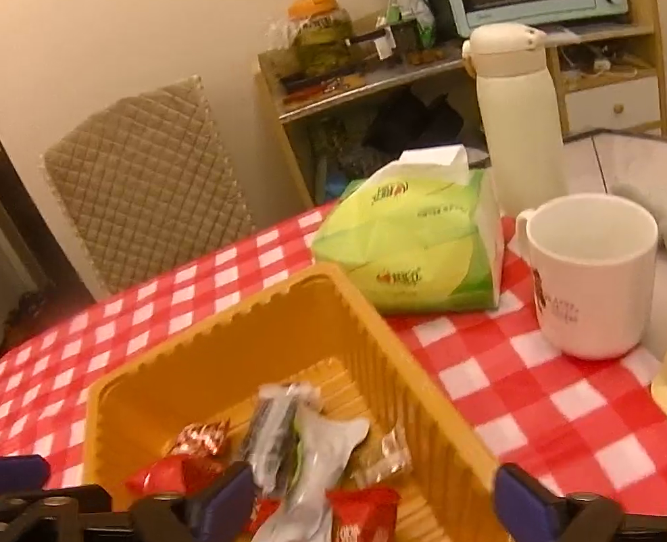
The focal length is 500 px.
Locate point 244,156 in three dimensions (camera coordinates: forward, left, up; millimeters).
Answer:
(1352, 245, 318)

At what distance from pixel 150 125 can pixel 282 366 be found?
0.916m

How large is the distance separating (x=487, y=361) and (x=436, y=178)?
0.448ft

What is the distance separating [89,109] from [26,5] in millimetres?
380

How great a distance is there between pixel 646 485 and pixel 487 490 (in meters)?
0.111

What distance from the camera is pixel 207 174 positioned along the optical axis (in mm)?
1155

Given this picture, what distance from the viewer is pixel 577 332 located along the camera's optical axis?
28.3 cm

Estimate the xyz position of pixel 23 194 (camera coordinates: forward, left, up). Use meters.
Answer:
(2.787, 1.982, 0.562)

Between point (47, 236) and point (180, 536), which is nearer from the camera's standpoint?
point (180, 536)

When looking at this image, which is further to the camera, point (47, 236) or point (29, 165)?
point (47, 236)

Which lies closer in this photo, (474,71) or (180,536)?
(180,536)

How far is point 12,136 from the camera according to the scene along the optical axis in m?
1.197

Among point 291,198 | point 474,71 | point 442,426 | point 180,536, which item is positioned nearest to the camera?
point 180,536

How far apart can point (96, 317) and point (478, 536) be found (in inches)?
22.04

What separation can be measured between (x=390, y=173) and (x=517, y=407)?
0.196 meters

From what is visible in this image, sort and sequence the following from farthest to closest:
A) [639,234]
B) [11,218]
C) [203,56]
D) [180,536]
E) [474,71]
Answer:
[11,218] → [203,56] → [474,71] → [639,234] → [180,536]

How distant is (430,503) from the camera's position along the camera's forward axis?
0.817 ft

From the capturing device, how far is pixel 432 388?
24.0 cm

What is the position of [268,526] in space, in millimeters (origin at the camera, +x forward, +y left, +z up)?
(243, 37, -135)

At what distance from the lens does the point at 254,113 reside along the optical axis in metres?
1.298

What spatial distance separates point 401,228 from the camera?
1.190 ft

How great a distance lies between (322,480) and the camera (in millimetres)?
265

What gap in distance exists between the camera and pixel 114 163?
110.7cm
